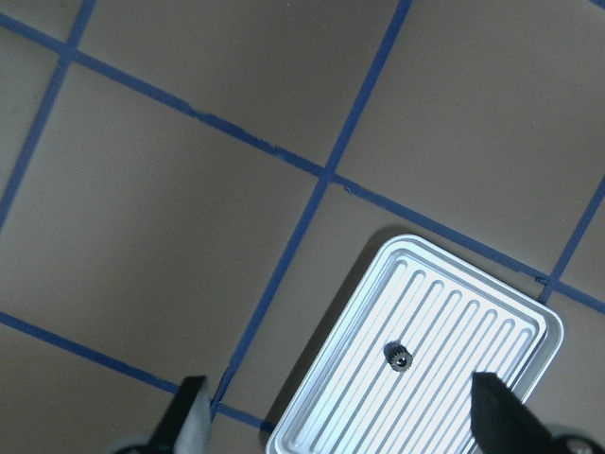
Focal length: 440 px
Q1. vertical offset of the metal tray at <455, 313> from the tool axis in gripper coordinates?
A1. down: 2.0 in

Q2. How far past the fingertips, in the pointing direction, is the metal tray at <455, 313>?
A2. roughly 9.7 in

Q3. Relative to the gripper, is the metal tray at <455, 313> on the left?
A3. no

